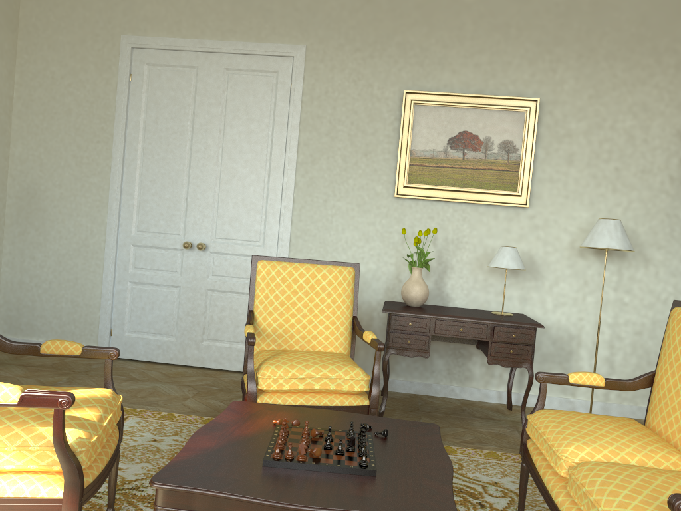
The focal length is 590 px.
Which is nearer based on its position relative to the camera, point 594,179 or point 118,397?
point 118,397

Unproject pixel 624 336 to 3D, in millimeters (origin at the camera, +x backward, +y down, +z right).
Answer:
(-4746, 650, 2288)

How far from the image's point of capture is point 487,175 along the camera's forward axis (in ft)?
15.8

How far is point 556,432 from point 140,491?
1834mm

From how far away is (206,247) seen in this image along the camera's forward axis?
5.08 m

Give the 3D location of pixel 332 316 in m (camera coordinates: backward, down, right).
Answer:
(-3.53, 0.36, -0.05)

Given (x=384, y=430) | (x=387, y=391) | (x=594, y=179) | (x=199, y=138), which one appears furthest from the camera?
(x=199, y=138)

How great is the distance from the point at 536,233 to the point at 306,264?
220 cm

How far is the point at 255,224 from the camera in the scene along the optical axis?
16.6 ft

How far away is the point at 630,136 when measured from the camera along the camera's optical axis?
4.71m

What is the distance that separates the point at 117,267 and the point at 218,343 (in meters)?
1.11

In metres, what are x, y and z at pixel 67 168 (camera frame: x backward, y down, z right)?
(-5.19, -0.77, -2.40)

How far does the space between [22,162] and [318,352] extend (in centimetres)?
359

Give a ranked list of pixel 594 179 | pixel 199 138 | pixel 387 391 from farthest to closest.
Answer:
pixel 199 138
pixel 594 179
pixel 387 391

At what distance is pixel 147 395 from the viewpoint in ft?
13.8

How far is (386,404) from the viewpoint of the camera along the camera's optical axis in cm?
449

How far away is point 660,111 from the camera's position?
468cm

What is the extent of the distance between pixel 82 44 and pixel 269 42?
167 centimetres

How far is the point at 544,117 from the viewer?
15.7 feet

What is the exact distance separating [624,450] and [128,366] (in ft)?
13.2

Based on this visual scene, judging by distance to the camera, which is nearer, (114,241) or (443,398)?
(443,398)

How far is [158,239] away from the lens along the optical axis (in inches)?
202
